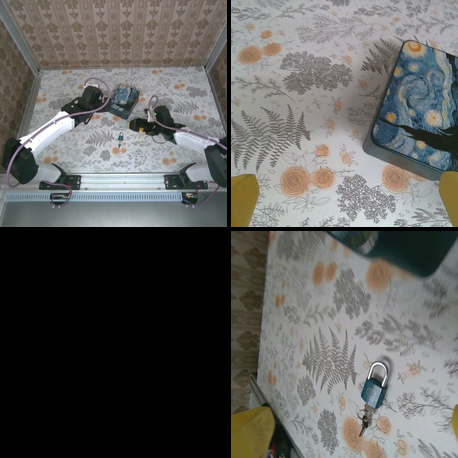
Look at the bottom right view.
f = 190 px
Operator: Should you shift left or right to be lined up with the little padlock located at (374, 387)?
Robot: To center on the little padlock located at (374, 387), the arm must translate right.
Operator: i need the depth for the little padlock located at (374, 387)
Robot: The distance from the camera to the little padlock located at (374, 387) comes out to 19.1 cm.
